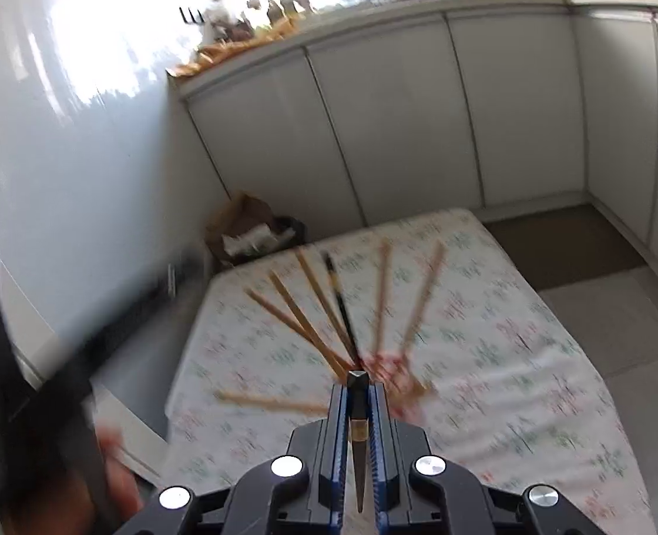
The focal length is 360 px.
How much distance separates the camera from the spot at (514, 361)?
It's about 396 mm away.
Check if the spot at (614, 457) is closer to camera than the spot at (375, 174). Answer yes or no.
yes
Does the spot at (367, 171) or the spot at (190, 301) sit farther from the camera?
The spot at (367, 171) is deeper.
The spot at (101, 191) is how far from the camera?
Approximately 635 mm.
